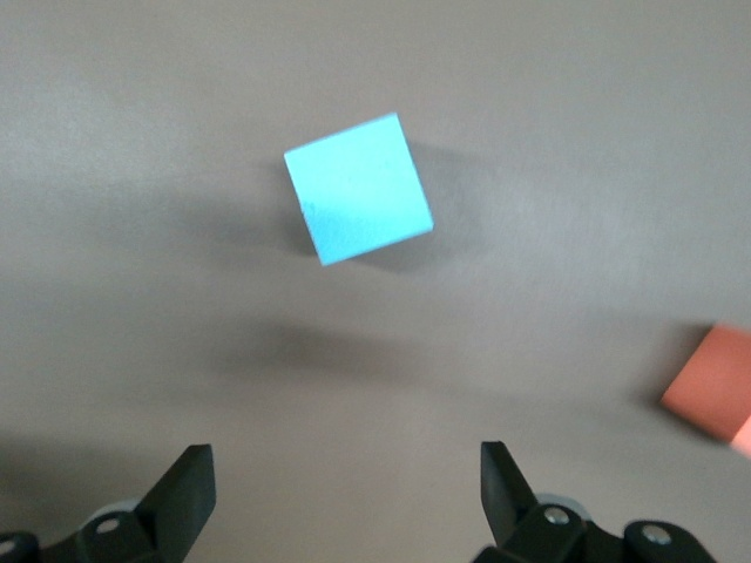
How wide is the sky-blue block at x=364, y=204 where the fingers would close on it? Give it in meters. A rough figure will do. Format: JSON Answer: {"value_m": 0.06}
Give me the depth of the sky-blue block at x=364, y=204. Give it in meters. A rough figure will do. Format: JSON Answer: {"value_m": 0.22}
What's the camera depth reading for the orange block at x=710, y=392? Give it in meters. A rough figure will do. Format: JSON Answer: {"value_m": 0.26}
